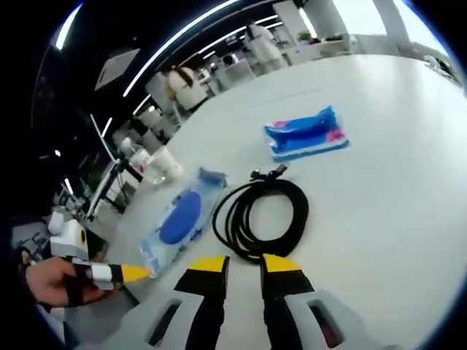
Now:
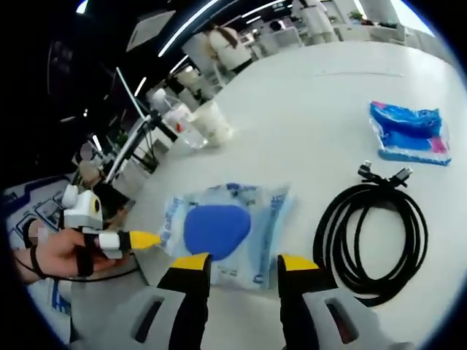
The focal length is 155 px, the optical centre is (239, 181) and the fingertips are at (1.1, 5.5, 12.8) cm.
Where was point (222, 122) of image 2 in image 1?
[173, 161]
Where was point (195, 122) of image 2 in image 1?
[152, 163]
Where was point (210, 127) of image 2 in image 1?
[163, 167]
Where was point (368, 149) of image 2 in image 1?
[266, 159]
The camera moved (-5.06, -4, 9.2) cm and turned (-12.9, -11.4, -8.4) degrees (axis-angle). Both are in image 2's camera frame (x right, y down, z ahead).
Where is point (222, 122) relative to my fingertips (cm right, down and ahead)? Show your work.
Same point in image 1: (173, 161)
Lens distortion: too large to triangulate
Depth by eye ≈ 28.1 cm
Right of the camera ≈ -3.3 cm
Down from the camera ≈ -11.4 cm
From the fingertips = (right, down, depth) - fingertips = (-3.3, -11.4, 28.1) - (1.1, 5.5, 12.8) = (-4.4, -16.9, 15.3) cm
Between the fingers? no
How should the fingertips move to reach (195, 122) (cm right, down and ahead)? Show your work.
Same point in image 1: (152, 163)
Lens distortion: too large to triangulate
Depth by eye ≈ 25.9 cm
Right of the camera ≈ -8.0 cm
Down from the camera ≈ -10.8 cm
From the fingertips = (right, down, depth) - fingertips = (-8.0, -10.8, 25.9) - (1.1, 5.5, 12.8) = (-9.1, -16.3, 13.1) cm
Between the fingers? no
